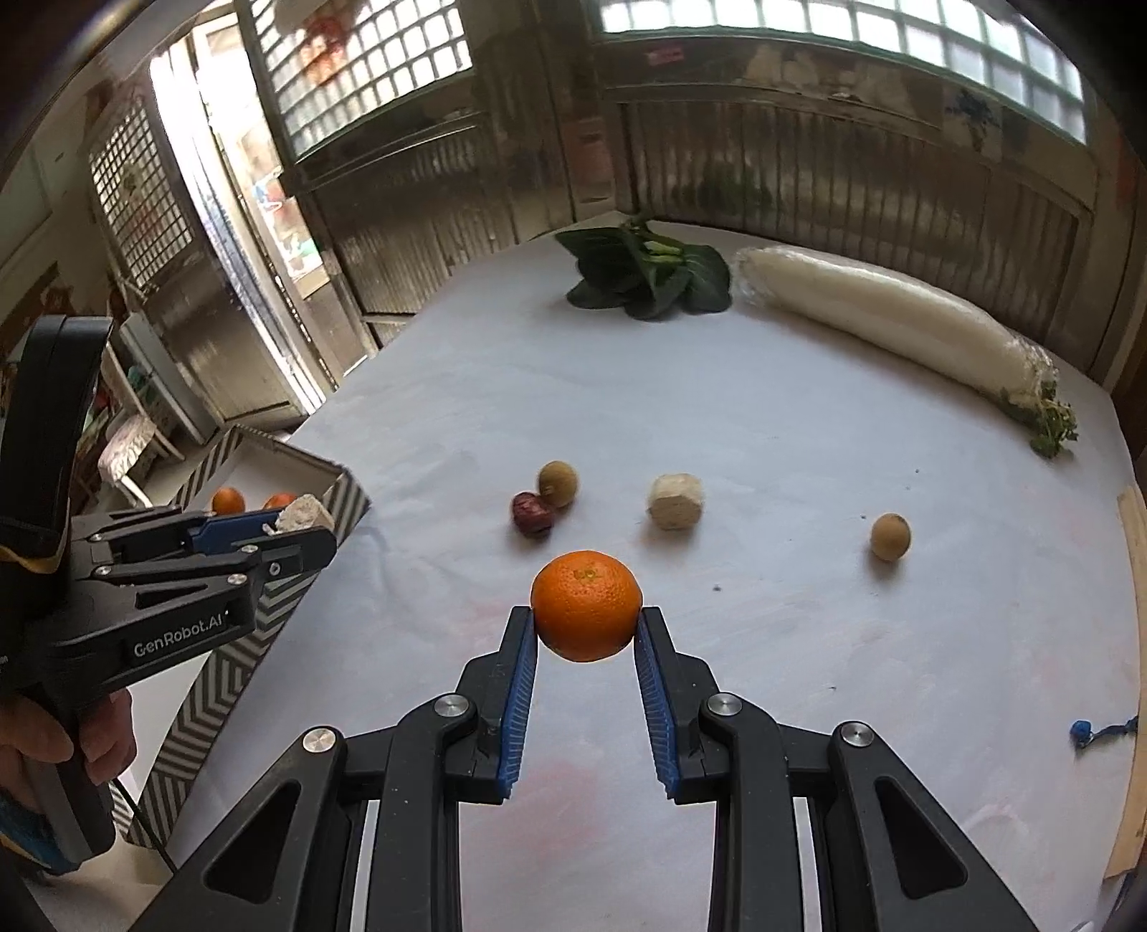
The camera is separated from the small orange at <583, 596> by 0.112 m.
To grasp the small orange at <583, 596>, the gripper must open about 0.030 m.
The small brown fruit at <890, 542> and the small orange at <583, 596> sit about 0.172 m from each other.
